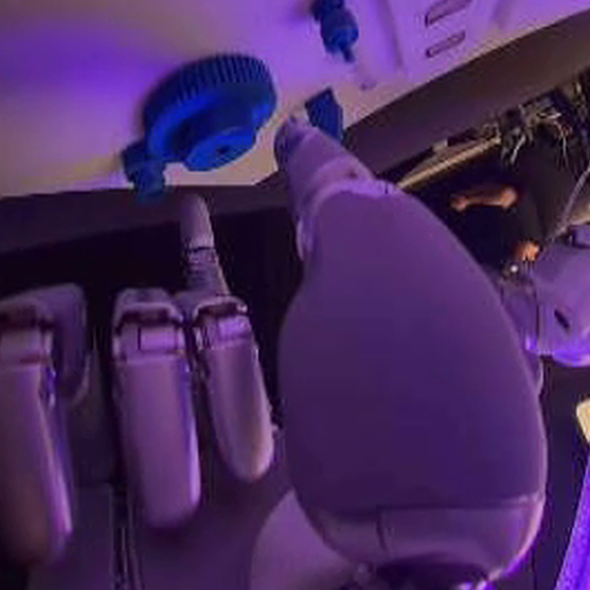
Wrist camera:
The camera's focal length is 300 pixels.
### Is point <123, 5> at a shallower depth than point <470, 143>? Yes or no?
yes

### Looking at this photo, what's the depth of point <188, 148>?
Somewhere near 11.7 centimetres.

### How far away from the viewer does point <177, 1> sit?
Point <177, 1> sits about 6.4 centimetres away.

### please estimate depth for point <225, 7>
Its depth is about 7.5 centimetres.

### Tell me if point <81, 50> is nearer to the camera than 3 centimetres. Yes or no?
no

